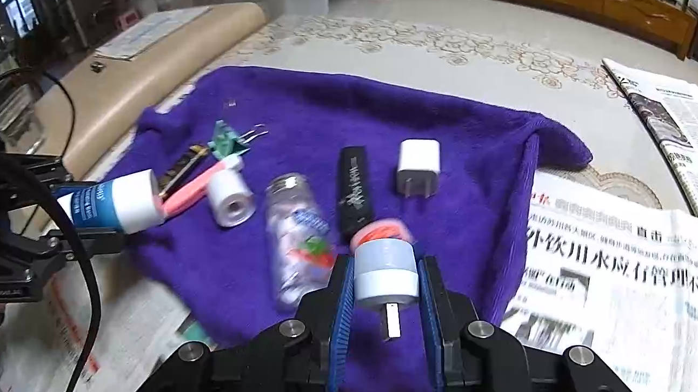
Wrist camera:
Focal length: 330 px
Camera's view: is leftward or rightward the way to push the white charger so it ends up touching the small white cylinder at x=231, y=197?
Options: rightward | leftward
leftward

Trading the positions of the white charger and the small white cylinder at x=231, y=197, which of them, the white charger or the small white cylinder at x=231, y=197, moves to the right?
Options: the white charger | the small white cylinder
the small white cylinder

